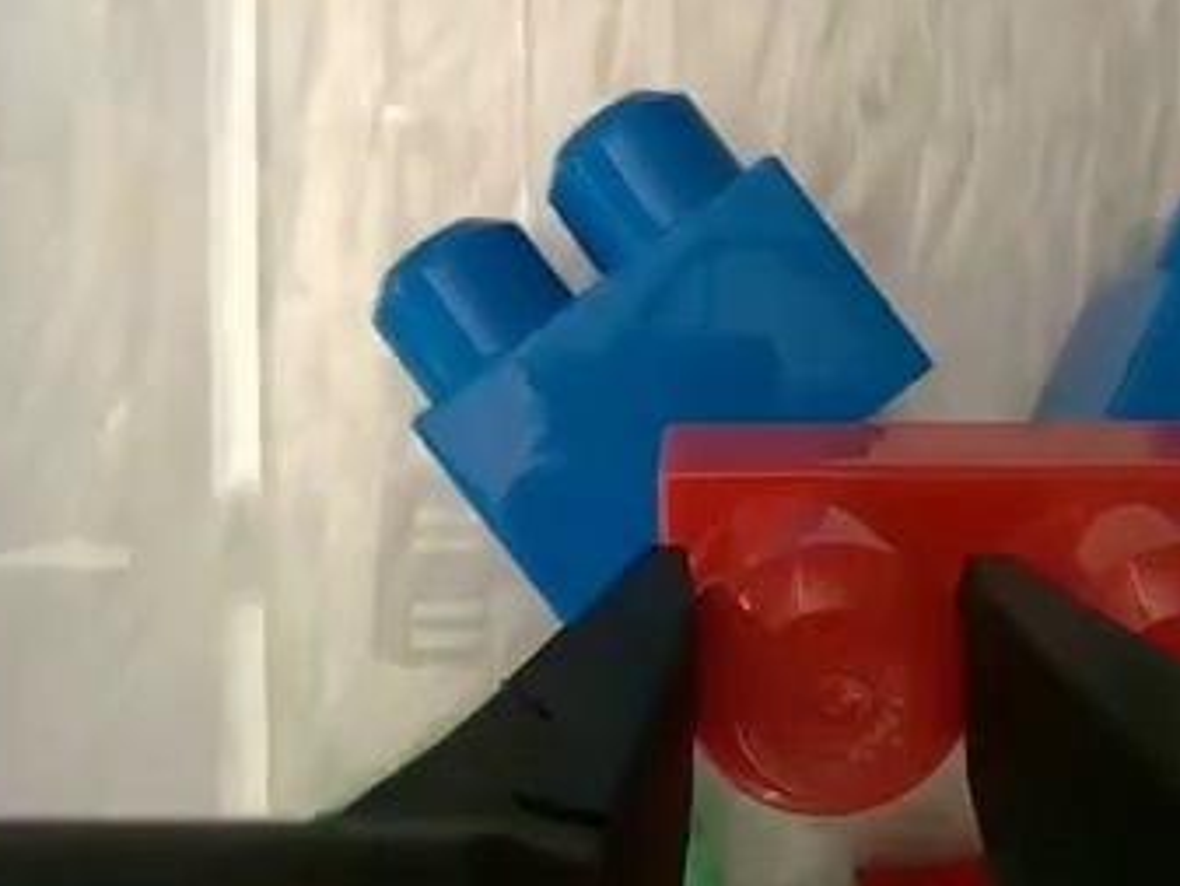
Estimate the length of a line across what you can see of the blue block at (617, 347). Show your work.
Real size ≈ 6.2 cm
Opposite edges: (446, 472), (812, 208)
Apparent size = √((812 - 446)² + (472 - 208)²) = 451 px
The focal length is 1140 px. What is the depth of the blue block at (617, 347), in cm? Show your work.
Depth = focal length × real size / apparent size = 1140 × 6.2 / 451 = 15.7 cm
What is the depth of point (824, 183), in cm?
19.0
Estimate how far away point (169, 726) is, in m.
0.185
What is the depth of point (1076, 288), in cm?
19.2
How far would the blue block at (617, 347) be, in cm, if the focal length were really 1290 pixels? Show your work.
Depth = focal length × real size / apparent size = 1290 × 6.2 / 451 = 17.7 cm
